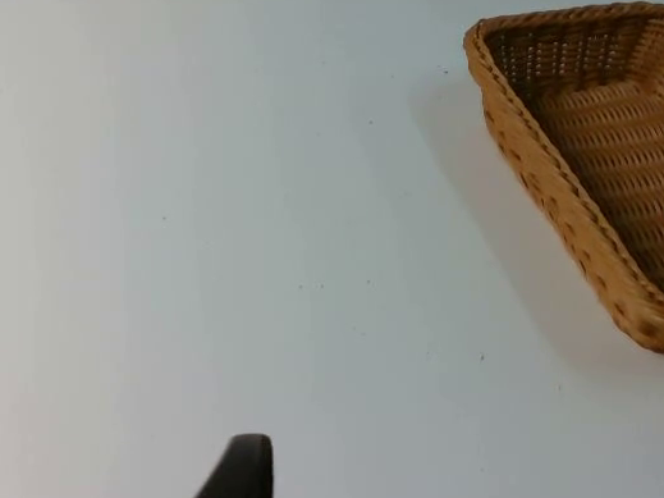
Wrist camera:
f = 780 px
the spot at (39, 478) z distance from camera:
41 cm
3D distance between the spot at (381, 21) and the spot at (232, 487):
68 cm
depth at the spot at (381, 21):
73 cm
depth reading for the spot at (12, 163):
57 cm
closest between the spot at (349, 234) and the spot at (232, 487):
the spot at (232, 487)
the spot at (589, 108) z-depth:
64 cm
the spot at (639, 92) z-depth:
66 cm
